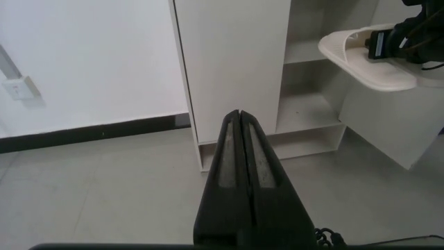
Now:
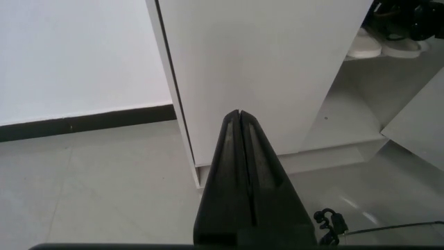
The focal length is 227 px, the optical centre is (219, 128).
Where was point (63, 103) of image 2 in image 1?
[101, 113]
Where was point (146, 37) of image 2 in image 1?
[165, 60]
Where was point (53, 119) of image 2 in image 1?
[92, 126]
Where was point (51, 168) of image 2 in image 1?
[87, 163]
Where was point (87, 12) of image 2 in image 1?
[128, 44]
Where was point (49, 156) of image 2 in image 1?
[85, 155]
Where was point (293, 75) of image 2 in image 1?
[258, 65]
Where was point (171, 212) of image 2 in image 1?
[181, 189]
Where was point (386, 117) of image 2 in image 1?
[339, 107]
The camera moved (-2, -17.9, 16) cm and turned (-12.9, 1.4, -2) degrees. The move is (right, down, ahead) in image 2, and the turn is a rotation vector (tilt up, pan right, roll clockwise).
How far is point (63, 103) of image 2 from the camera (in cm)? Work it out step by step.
Match in image 1: (101, 113)
Lens distortion: small
Without the rotation = (101, 113) rotated by (12.9, -1.4, 2) degrees = (90, 55)
Parallax in y = 55 - 103 = -48 px
Pixels from centre = 55 - 128 = -73 px
Depth = (focal length · move down - pixels from centre · move ahead) / parallax = (227 · (-17.9) - (-73) · 16) / (-48) = (-4063.3 - (-1168)) / (-48) = -2895.3 / (-48) = 60.3 cm
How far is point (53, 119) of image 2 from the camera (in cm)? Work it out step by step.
Match in image 1: (92, 126)
Lens distortion: small
Without the rotation = (92, 126) rotated by (12.9, -1.4, 2) degrees = (82, 69)
Parallax in y = 69 - 119 = -50 px
Pixels from centre = 69 - 128 = -59 px
Depth = (focal length · move down - pixels from centre · move ahead) / parallax = (227 · (-17.9) - (-59) · 16) / (-50) = (-4063.3 - (-944)) / (-50) = -3119.3 / (-50) = 62.4 cm
